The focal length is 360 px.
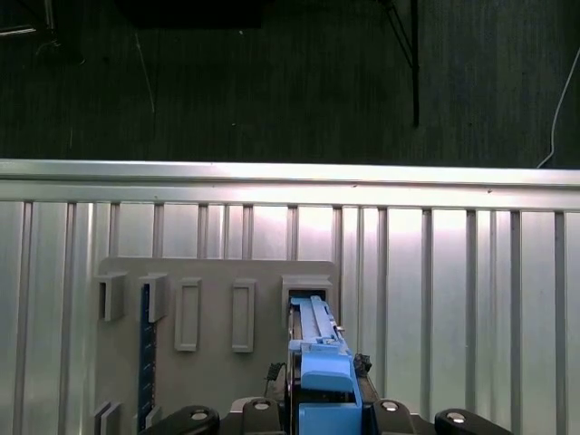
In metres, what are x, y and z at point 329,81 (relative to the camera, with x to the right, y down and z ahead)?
(0.123, -0.438, 1.114)

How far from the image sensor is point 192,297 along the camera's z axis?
0.299 m

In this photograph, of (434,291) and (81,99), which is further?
(81,99)

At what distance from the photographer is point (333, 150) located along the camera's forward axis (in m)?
1.104

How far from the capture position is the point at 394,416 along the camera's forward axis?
10.4 centimetres

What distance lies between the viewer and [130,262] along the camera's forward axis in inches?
12.10

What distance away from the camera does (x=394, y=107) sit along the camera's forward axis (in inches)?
43.65

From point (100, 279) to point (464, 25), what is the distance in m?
1.284

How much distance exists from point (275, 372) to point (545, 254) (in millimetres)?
288

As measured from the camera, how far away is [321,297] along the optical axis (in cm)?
27.9

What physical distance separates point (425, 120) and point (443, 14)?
35.1 centimetres

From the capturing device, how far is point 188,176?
316mm

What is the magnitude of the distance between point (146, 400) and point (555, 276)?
1.198 feet

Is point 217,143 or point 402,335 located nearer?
point 402,335

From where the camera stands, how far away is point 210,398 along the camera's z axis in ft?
0.985

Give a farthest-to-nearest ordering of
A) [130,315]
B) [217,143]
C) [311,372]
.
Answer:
[217,143] > [130,315] > [311,372]

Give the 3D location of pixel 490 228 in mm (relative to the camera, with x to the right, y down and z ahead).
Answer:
(179, 6, 317)

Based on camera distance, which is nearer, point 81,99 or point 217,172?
point 217,172

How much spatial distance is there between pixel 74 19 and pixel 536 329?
1.433m

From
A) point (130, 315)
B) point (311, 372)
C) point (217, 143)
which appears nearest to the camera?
point (311, 372)

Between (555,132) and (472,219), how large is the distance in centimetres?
106.8

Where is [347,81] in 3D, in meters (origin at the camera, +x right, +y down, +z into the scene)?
(0.179, -0.438, 1.113)

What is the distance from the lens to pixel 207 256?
1.028ft
